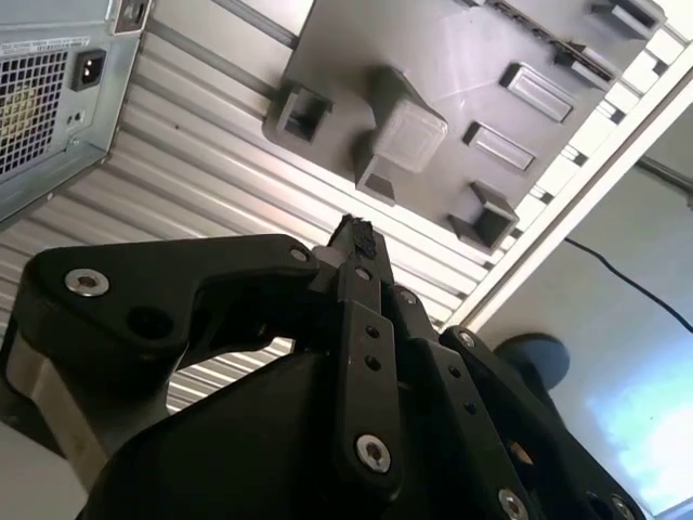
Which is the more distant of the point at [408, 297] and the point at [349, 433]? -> The point at [408, 297].
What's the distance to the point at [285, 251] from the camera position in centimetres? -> 10.6 centimetres.
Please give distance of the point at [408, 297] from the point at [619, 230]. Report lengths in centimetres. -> 141.2 centimetres.
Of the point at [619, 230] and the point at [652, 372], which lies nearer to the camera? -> The point at [619, 230].
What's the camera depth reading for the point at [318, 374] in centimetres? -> 8.3 centimetres.
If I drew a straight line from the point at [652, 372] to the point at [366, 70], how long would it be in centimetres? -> 182.9 centimetres.
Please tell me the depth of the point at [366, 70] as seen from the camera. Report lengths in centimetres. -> 30.7 centimetres.
